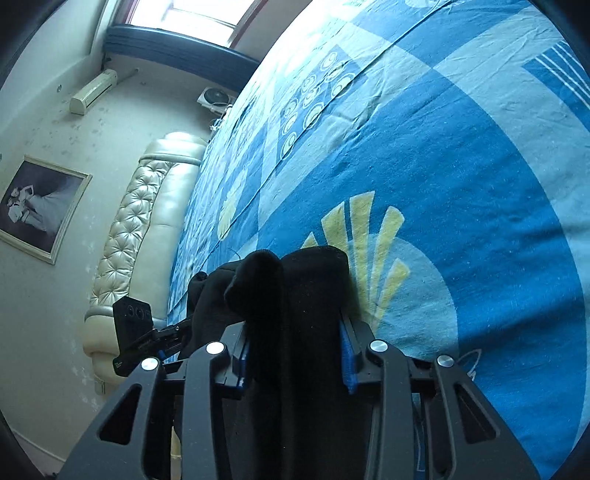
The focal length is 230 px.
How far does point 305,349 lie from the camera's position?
0.309ft

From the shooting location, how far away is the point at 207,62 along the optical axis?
1888 millimetres

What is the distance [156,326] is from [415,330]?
4.282ft

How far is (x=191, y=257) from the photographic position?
2.328ft

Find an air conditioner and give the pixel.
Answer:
[93, 92]

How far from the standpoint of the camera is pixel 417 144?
0.10m

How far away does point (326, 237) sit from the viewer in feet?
0.47

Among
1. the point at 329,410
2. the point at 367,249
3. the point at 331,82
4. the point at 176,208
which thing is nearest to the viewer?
the point at 329,410

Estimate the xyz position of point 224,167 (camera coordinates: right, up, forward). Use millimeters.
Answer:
(-220, 239, 620)

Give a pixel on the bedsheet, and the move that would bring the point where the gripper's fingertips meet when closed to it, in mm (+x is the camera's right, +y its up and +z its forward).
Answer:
(479, 185), offset (70, 61, -64)

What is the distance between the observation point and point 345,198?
0.14 m

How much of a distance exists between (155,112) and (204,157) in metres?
1.20

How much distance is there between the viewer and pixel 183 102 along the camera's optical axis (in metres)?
2.10

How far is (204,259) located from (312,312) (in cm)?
42.1

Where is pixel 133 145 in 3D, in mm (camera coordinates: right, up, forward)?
(-1584, 983, 1589)

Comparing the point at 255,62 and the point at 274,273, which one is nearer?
the point at 274,273

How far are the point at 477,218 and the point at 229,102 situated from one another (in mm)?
2874

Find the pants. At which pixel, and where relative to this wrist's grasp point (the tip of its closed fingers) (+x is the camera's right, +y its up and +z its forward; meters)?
[313,273], offset (0.006, 0.024, -0.023)

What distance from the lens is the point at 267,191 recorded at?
0.25 metres

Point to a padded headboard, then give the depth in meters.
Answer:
(140, 222), 1.251 meters
